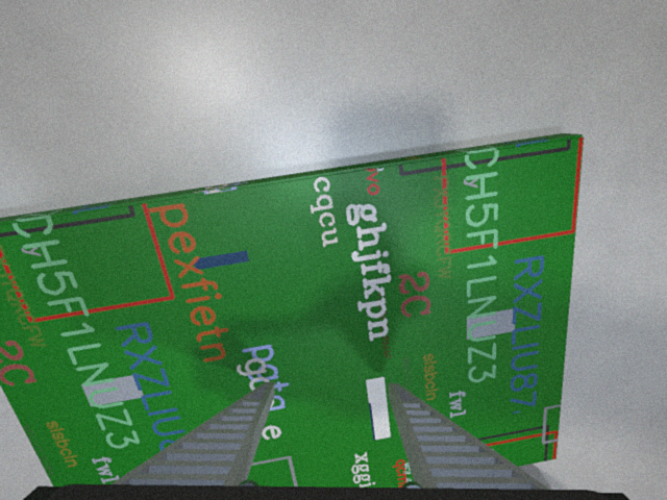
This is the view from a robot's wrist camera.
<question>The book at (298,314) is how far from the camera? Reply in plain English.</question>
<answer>Relative to the camera, the book at (298,314) sits at a depth of 16.1 centimeters.</answer>
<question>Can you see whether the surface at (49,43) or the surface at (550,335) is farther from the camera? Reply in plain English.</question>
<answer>Between the surface at (49,43) and the surface at (550,335), the object deeper in the scene is the surface at (550,335).</answer>
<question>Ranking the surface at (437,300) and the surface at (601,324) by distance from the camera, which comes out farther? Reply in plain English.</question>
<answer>Of the surface at (437,300) and the surface at (601,324), the camera is farther from the surface at (601,324).</answer>
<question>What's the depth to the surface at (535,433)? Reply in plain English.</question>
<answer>The z-distance from the camera to the surface at (535,433) is 19.8 centimeters.</answer>
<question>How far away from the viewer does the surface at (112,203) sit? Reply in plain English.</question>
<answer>The distance from the camera to the surface at (112,203) is 14.4 centimeters.</answer>
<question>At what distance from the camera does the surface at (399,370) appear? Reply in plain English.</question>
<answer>The distance from the camera to the surface at (399,370) is 17.6 centimeters.</answer>
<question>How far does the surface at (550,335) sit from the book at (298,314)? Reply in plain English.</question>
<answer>The Euclidean distance from the book at (298,314) to the surface at (550,335) measures 11.7 centimeters.</answer>
